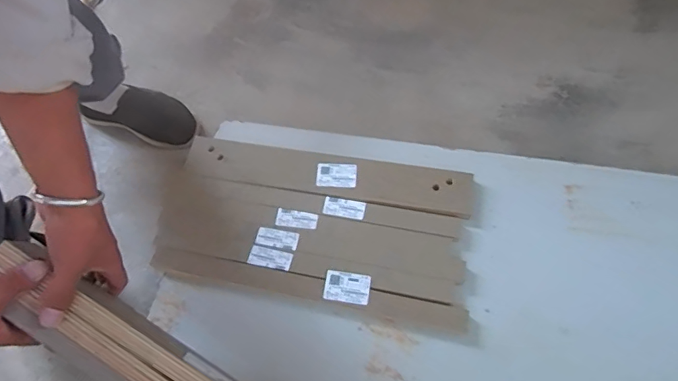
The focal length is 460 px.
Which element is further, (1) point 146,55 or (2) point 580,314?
(1) point 146,55

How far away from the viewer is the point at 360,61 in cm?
95.0

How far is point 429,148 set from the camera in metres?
0.718

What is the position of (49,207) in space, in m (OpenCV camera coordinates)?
(-0.271, 0.016, 0.426)

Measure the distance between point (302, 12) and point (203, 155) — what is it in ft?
1.578

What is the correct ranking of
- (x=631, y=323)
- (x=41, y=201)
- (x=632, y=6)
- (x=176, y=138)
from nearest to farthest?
(x=41, y=201)
(x=631, y=323)
(x=176, y=138)
(x=632, y=6)

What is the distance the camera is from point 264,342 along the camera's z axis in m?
0.608

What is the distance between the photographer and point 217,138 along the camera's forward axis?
73.9 cm

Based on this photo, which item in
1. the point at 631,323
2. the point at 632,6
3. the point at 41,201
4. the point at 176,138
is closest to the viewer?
the point at 41,201

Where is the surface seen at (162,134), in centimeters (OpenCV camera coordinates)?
(-33.9, -10.8, 87.6)

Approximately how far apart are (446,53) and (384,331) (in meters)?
0.614

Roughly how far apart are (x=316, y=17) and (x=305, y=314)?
682 millimetres

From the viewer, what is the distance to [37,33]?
0.340m

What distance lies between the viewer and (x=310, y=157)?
0.716 m

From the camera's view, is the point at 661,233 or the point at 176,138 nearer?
the point at 661,233

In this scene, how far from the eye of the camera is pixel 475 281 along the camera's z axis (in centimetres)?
62.8

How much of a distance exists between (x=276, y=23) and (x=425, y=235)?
63.1 cm

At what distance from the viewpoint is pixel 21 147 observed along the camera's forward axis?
41.0 cm

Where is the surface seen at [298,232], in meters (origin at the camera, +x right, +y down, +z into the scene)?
(-0.058, 0.060, 0.655)

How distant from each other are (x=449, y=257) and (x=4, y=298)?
1.664 ft

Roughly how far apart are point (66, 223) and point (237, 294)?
0.264 meters

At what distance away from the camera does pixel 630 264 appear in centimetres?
62.8

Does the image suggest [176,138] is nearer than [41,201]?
No
